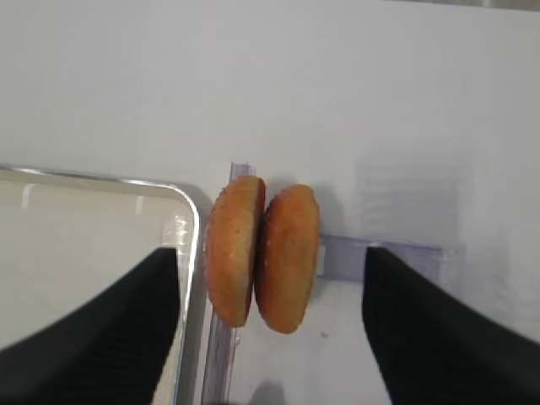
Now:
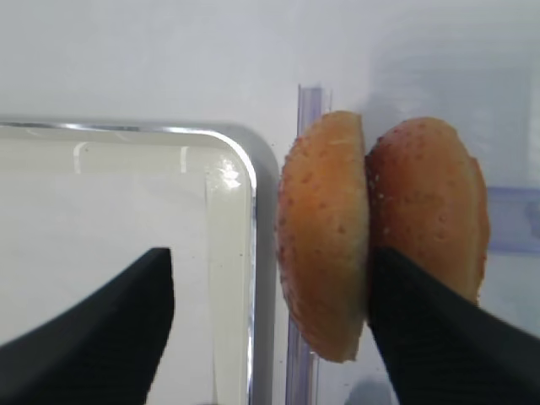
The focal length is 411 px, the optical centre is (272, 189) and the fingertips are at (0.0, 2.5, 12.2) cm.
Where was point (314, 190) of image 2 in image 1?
[227, 212]
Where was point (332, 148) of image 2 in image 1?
[241, 191]
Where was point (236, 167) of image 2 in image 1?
[186, 214]
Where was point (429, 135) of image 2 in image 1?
[295, 192]
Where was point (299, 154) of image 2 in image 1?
[222, 194]
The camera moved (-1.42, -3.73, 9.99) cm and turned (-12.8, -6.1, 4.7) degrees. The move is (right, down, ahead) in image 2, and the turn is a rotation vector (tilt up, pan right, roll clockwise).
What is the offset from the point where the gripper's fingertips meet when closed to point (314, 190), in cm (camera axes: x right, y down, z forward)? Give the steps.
Same point in image 1: (227, 212)
Lens distortion: small
Without the rotation = (227, 212) rotated by (12.8, 6.1, -4.7) degrees = (269, 122)
Shift in y = 122 - 190 = -68 px
Pixels from centre = 122 - 189 = -67 px
Depth = (focal length · move down - pixels from centre · move ahead) / shift = (411 · (-3.73) - (-67) · 9.99) / (-68) = (-1533.03 - (-669.33)) / (-68) = -863.7 / (-68) = 12.7 cm
Right of the camera = (x - centre x) · depth / focal length = (314 - 272) · 12.7 / 411 = 1.3 cm
Down from the camera = (y - centre y) · depth / focal length = (190 - 189) · 12.7 / 411 = 0.0 cm
From the fingertips = (right, down, depth) - fingertips = (1.3, 0.0, 12.7) - (0.0, 2.5, 12.2) = (1.3, -2.5, 0.5) cm
Would the fingertips close on that exact spot? no
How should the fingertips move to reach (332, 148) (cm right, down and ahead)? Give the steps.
Same point in image 1: (241, 191)
Lens distortion: small
Without the rotation = (241, 191) rotated by (12.8, 6.1, -4.7) degrees = (281, 99)
Shift in x = 281 - 332 = -51 px
Pixels from centre = 281 - 272 = 9 px
Depth = (focal length · move right - pixels from centre · move ahead) / shift = (411 · (-1.42) - 9 · 9.99) / (-51) = (-583.62 - 89.91) / (-51) = -673.53 / (-51) = 13.2 cm
Right of the camera = (x - centre x) · depth / focal length = (332 - 272) · 13.2 / 411 = 1.9 cm
Down from the camera = (y - centre y) · depth / focal length = (148 - 189) · 13.2 / 411 = -1.3 cm
From the fingertips = (right, down, depth) - fingertips = (1.9, -1.3, 13.2) - (0.0, 2.5, 12.2) = (1.9, -3.8, 1.0) cm
Would the fingertips close on that exact spot? no
